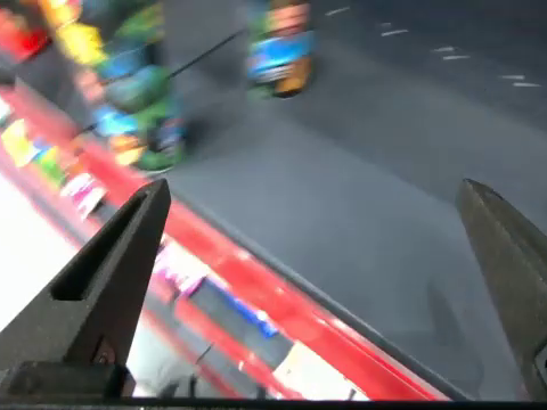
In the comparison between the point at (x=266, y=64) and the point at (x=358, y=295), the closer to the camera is the point at (x=358, y=295).
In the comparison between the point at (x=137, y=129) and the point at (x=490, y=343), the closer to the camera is the point at (x=490, y=343).
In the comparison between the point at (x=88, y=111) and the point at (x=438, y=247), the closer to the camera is the point at (x=438, y=247).
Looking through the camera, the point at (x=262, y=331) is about 663 millimeters away.
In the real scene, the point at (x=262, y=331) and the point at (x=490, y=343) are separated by 464 millimeters, point to point.
